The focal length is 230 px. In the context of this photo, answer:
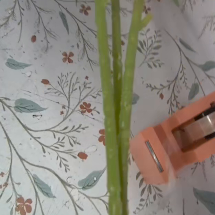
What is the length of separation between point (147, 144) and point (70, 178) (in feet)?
0.29

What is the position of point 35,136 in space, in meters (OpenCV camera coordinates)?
(-0.071, 0.027, 0.233)

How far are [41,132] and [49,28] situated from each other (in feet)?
0.37

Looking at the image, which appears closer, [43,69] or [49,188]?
[49,188]

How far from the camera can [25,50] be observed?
25.8cm

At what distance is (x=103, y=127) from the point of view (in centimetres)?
24.3

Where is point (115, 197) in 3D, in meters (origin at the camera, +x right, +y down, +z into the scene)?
(0.003, 0.034, 0.094)

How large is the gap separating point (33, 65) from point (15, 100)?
0.133ft

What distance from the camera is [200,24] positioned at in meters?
0.29

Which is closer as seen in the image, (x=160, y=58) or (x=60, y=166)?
(x=60, y=166)

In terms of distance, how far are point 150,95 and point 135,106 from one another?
22mm

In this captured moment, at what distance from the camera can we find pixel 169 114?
0.836 ft

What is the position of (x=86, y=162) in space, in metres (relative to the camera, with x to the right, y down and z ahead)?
(-0.020, 0.052, 0.231)

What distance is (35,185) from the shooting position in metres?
0.22

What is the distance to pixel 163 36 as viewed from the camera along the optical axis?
11.19 inches

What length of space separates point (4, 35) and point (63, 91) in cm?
8.8

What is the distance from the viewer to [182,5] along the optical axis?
30.1 centimetres

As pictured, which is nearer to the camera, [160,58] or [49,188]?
[49,188]

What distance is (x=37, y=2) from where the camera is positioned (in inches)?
10.93

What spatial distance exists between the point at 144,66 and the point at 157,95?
0.04 metres

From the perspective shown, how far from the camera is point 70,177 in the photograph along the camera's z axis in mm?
225
